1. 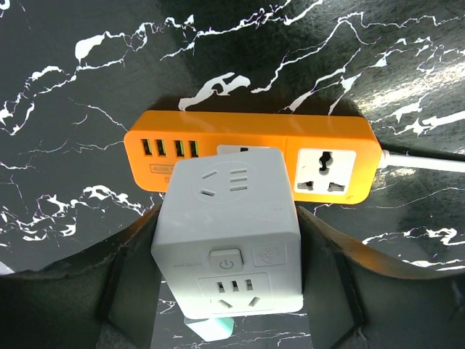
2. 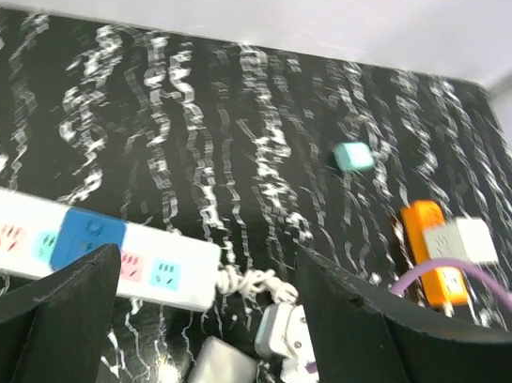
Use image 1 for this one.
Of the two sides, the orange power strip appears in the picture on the left.
